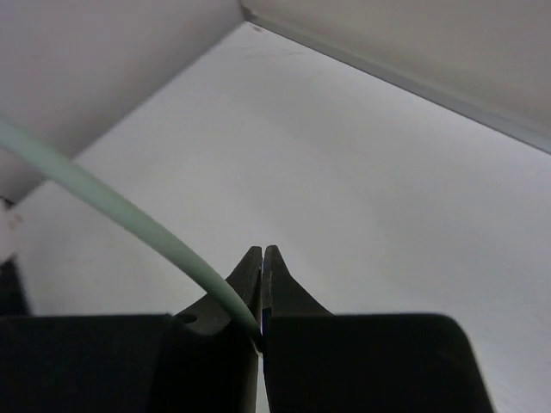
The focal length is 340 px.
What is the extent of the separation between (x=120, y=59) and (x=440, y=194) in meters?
0.72

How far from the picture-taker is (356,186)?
0.50 m

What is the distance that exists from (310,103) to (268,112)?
0.271ft

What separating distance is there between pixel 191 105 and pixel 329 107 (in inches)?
12.49

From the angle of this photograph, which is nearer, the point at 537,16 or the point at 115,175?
the point at 537,16

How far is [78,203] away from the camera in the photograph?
2.288 feet

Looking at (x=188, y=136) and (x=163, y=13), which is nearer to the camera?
(x=188, y=136)

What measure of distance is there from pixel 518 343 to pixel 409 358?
1.336 feet

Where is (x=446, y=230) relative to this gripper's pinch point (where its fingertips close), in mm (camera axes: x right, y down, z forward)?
(218, 7, 275)

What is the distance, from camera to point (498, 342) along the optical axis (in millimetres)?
347

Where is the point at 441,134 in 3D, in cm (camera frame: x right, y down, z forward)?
(24.2, -11.0, 49.9)

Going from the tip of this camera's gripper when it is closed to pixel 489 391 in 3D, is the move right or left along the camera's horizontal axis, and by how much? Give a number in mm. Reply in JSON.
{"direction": "right", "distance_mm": 213}

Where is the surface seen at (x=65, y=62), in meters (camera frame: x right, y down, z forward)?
(-0.438, -0.303, 0.694)

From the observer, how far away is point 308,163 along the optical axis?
554mm

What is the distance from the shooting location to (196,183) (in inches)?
24.23

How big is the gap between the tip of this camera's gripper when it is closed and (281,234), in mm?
354

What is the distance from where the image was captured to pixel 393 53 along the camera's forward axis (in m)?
0.59

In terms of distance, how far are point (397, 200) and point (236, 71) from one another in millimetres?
484

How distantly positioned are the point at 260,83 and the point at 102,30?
13.78 inches

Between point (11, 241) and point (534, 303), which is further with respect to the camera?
point (11, 241)

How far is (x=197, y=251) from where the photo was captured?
1.758 feet

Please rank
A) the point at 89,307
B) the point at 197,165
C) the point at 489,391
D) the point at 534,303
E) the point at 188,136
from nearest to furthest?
the point at 489,391
the point at 534,303
the point at 89,307
the point at 197,165
the point at 188,136

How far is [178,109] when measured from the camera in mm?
752

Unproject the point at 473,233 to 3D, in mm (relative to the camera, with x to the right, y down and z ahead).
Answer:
(240, 30, 412)

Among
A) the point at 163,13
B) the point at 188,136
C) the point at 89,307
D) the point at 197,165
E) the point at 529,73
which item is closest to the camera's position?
the point at 529,73

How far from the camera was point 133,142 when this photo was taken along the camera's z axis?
2.439ft

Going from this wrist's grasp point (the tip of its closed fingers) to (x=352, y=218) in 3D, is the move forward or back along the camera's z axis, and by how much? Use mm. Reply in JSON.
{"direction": "forward", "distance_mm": 328}
